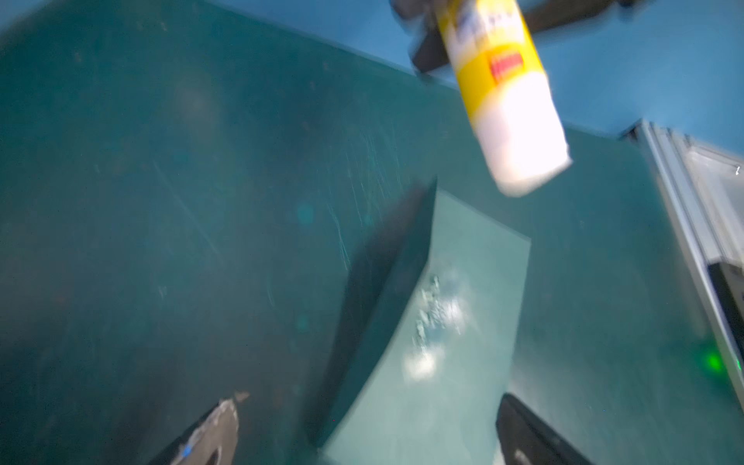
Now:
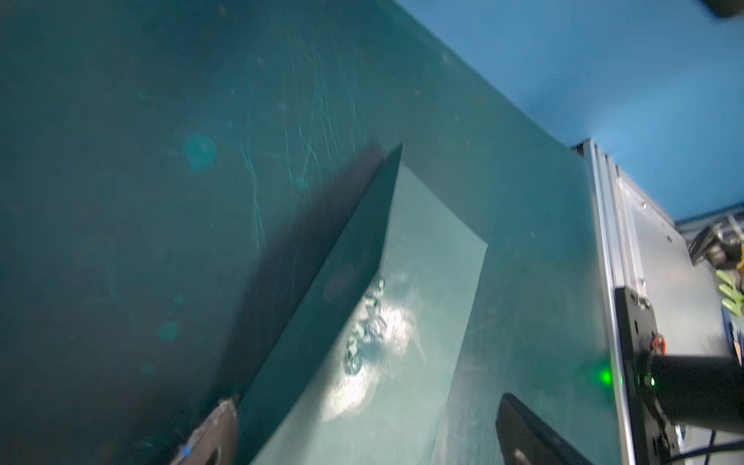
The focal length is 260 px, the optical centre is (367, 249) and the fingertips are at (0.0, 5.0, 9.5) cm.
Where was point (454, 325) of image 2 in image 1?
[508, 311]
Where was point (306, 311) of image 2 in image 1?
[382, 303]
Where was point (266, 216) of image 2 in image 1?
[348, 247]
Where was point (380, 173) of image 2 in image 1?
[424, 201]
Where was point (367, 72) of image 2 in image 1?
[404, 132]
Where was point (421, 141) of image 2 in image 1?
[456, 170]
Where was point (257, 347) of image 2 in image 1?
[354, 330]
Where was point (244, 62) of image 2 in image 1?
[321, 150]
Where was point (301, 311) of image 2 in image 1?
[379, 304]
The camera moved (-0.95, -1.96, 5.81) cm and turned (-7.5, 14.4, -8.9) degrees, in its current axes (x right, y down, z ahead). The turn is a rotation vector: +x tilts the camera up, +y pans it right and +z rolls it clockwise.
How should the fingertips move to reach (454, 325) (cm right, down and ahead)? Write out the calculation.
Match in image 1: (508, 311)
Lens distortion: small
With the camera's turn undone = (508, 311) rotated by (7.5, -14.4, 8.9) degrees = (423, 286)
Shift in y = 286 − 325 = -39 px
Pixels from centre = 286 − 249 = 37 px
Depth = (focal length × move down − pixels from centre × move ahead) / shift = (260 × (-1.96) − 37 × 5.81) / (-39) = (-509.6 − 214.97) / (-39) = -724.57 / (-39) = 18.6 cm
Right of the camera ≈ 6.2 cm
Down from the camera ≈ 5.0 cm
Offset = (right, down, depth) − fingertips = (6.2, 5.0, 18.6) − (0.0, 5.0, 9.5) = (6.2, 0.0, 9.1) cm
Would closing now pinch that exact spot? no
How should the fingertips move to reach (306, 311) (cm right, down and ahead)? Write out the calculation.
Match in image 1: (382, 303)
Lens distortion: small
With the camera's turn undone = (382, 303) rotated by (7.5, -14.4, 8.9) degrees = (311, 266)
Shift in y = 266 − 311 = -45 px
Pixels from centre = 266 − 249 = 17 px
Depth = (focal length × move down − pixels from centre × move ahead) / shift = (260 × (-1.96) − 17 × 5.81) / (-45) = (-509.6 − 98.77) / (-45) = -608.37 / (-45) = 13.5 cm
Right of the camera ≈ -3.2 cm
Down from the camera ≈ 3.0 cm
Offset = (right, down, depth) − fingertips = (-3.2, 3.0, 13.5) − (0.0, 5.0, 9.5) = (-3.2, -2.0, 4.0) cm
Would closing now pinch that exact spot? no
